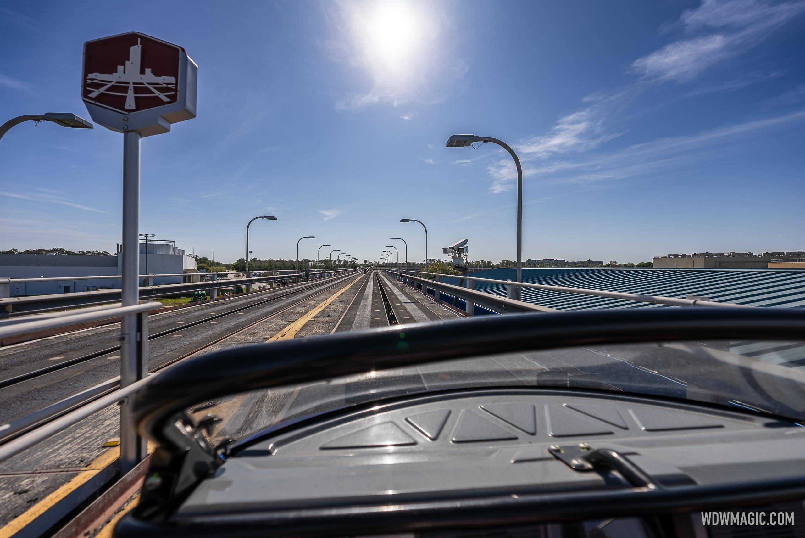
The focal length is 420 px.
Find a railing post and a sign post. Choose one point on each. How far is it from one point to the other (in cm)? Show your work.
Railing post: pixel (126, 413), depth ≈ 256.8 cm
Sign post: pixel (136, 113), depth ≈ 267.1 cm
Difference in the image plane ≈ 189.2 cm
Depth difference = 267.1 - 256.8 = 10.3 cm
Distance = √(difference in the image plane² + depth difference²) = √(189.2² + 10.3²) = 189.5 cm
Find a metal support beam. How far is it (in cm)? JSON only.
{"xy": [130, 298], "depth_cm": 266.4}
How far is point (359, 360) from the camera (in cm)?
107.7
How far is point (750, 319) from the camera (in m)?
1.127
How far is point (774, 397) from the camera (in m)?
1.547
